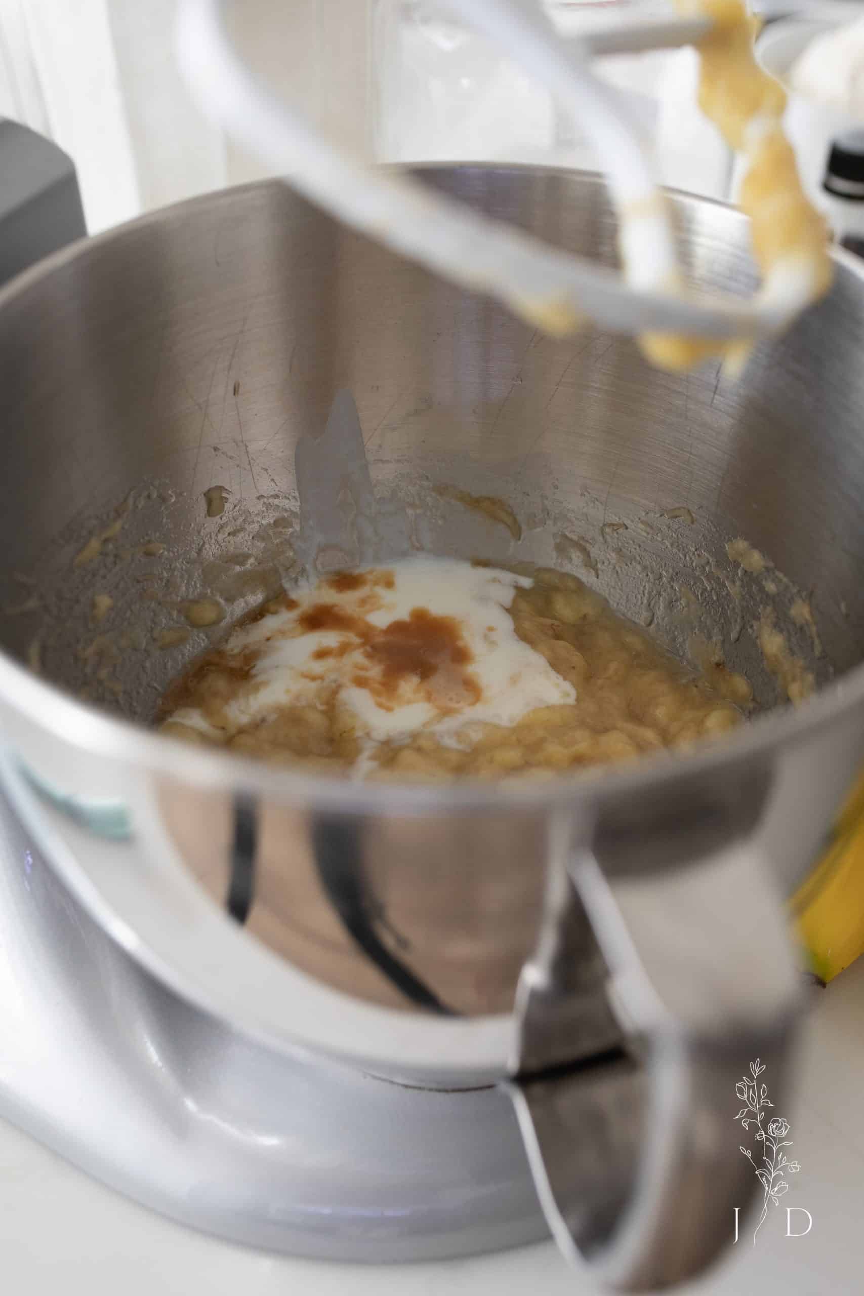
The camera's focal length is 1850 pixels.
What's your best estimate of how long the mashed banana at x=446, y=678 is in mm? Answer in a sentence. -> My estimate is 145 millimeters.
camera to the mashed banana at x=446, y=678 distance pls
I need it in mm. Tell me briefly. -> Maybe 475 millimeters.
